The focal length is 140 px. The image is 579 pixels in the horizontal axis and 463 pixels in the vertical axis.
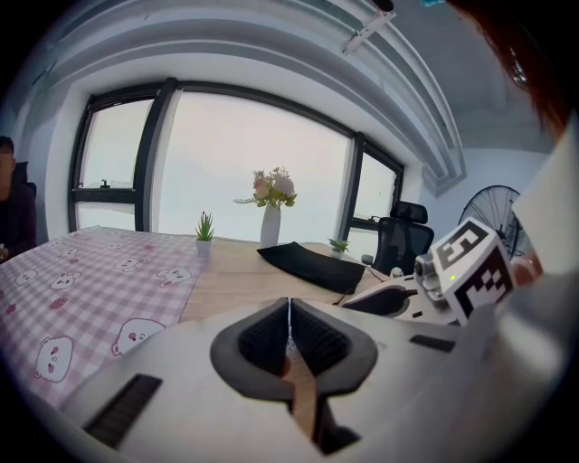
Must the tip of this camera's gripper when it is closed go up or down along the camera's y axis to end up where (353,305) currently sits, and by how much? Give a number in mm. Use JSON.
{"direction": "down", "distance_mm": 56}

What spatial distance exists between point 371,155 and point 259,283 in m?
1.627

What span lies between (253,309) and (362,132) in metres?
1.604

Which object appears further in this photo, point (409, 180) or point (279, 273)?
point (409, 180)

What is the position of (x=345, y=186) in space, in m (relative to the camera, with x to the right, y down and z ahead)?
(0.537, -0.431, 1.236)

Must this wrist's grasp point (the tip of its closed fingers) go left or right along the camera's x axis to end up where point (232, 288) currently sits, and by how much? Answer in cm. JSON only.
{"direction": "left", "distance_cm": 13.6}

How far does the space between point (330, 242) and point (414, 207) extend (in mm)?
1097

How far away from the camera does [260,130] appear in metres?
0.895

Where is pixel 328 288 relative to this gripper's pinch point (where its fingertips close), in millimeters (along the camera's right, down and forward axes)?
(98, 101, 237)

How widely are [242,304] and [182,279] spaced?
16.4cm

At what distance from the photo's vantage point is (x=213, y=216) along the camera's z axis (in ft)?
3.052

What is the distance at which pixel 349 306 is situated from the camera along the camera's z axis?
0.177 meters

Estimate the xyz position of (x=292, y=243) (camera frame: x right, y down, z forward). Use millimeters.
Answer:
(14, 60, 641)

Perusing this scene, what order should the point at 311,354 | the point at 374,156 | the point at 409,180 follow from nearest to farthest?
the point at 311,354, the point at 374,156, the point at 409,180

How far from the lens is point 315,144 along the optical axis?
1069mm

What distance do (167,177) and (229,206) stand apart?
0.514 metres

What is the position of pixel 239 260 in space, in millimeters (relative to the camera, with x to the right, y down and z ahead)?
(-166, 99, 429)

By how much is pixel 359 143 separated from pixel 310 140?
19.84 inches

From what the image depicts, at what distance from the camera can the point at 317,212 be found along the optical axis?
4.005 ft

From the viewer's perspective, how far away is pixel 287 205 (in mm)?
520

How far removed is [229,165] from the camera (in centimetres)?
88.8

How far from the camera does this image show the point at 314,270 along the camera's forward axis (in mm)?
424

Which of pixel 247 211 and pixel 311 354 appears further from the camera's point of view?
pixel 247 211

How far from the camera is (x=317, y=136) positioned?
3.465ft

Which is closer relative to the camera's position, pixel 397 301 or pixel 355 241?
pixel 397 301

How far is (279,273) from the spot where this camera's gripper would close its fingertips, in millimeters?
295

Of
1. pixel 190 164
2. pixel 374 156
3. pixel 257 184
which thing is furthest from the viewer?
pixel 374 156
